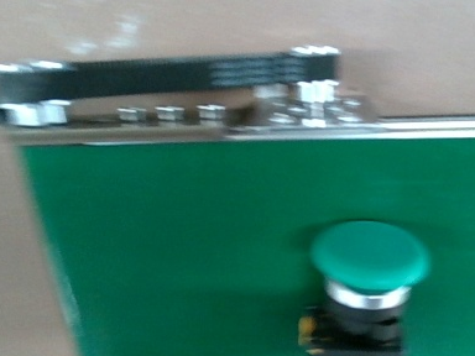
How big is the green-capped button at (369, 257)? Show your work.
Real size: about 4.4 cm
Edge pixels: (312, 257), (428, 257)
Size in pixels = 428 - 312 = 116 px
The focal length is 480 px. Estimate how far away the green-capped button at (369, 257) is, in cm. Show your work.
Distance from the camera = focal length * real size / size in pixels = 480 * 4.4 / 116 = 18.2 cm
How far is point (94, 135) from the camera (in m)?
0.170
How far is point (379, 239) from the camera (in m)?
0.179
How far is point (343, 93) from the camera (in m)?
0.228
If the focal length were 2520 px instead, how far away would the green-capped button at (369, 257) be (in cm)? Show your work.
Distance from the camera = focal length * real size / size in pixels = 2520 * 4.4 / 116 = 95.6 cm
